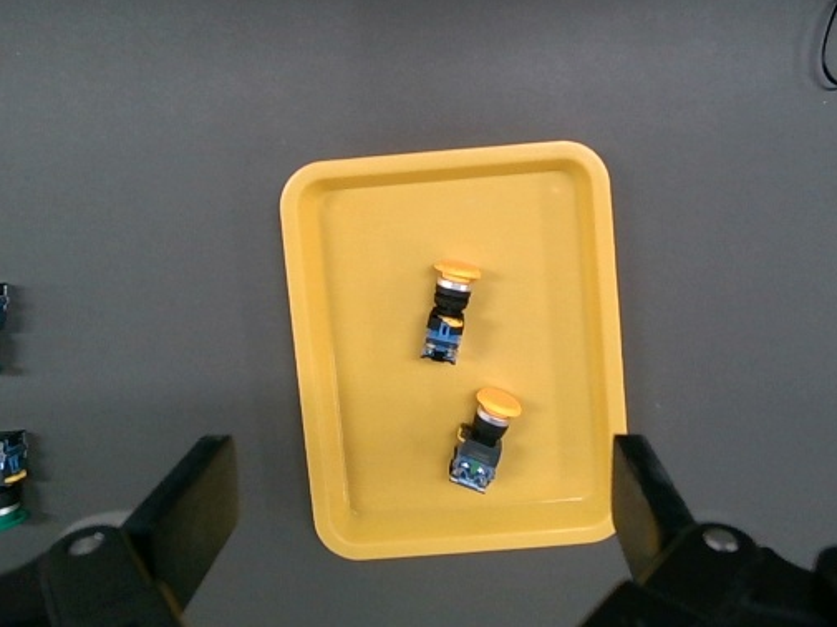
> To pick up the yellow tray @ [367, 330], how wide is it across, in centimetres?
26.8 cm
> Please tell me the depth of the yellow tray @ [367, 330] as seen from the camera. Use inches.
21.7 in
